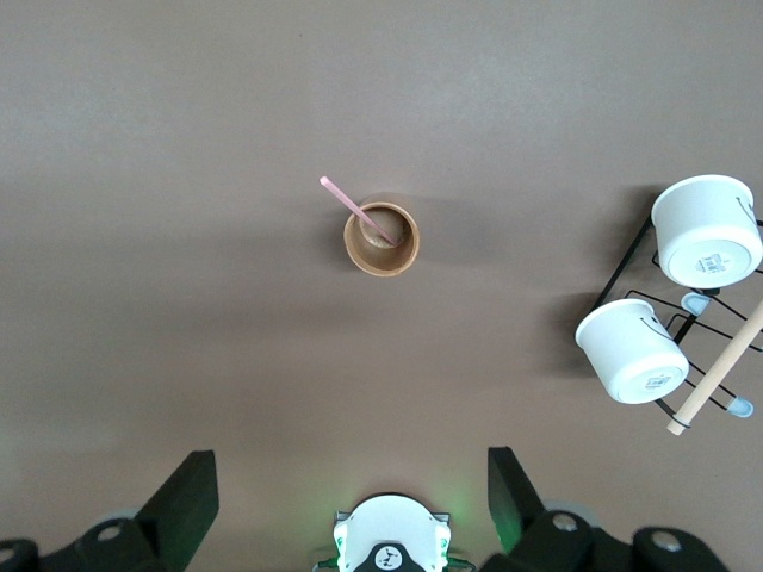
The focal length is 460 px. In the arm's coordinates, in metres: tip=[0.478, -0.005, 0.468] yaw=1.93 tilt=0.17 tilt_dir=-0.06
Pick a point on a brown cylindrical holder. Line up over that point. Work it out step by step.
Brown cylindrical holder: pixel (379, 259)
Where the gripper would land: (396, 241)
Offset right in the picture ~ -0.020 m
Offset up in the picture ~ -0.019 m
Picture right, in the arm's axes = (cos(yaw), sin(yaw)) = (cos(1.93), sin(1.93)) = (-0.352, 0.936)
Picture up, in the arm's axes = (-sin(yaw), cos(yaw)) = (-0.936, -0.352)
Move = offset right * picture right + offset up * picture up = -0.020 * (-0.352, 0.936) + (-0.019) * (-0.936, -0.352) = (0.025, -0.012) m
Goal = tip + move = (0.478, -0.005) + (0.025, -0.012) = (0.503, -0.017) m
Distance to move = sqrt(0.025**2 + (-0.012)**2) = 0.028 m
Lined up to begin with (within 0.02 m)? 0.028 >= 0.02, so no
